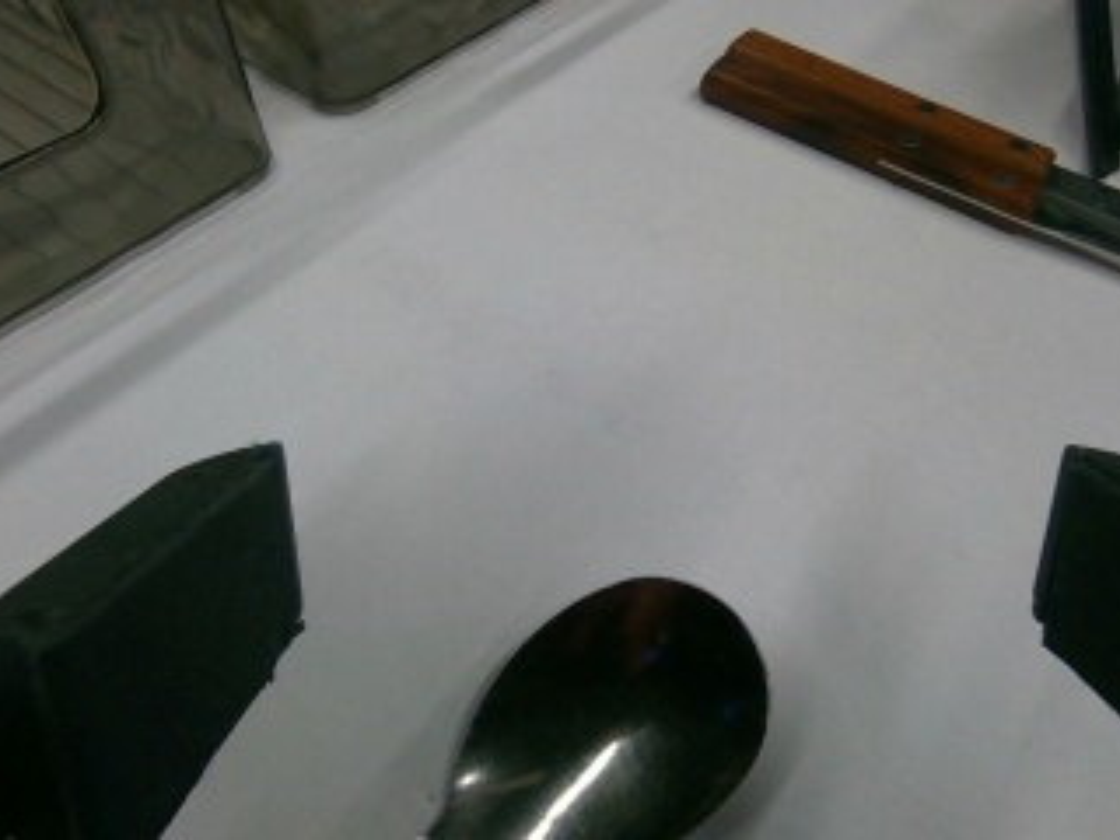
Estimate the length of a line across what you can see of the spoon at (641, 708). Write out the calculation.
Physical size ~ 4.2 cm
Edge pixels: (477, 708), (764, 708)
Size in the image = 764 - 477 = 287 px
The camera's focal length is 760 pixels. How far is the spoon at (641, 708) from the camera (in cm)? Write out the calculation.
Depth = focal length * physical size / size in the image = 760 * 4.2 / 287 = 11.1 cm
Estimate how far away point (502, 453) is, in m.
0.15
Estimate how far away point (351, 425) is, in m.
0.15
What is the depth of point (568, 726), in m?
0.11
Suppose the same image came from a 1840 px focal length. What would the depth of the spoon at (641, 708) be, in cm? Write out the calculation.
Depth = focal length * physical size / size in the image = 1840 * 4.2 / 287 = 26.9 cm
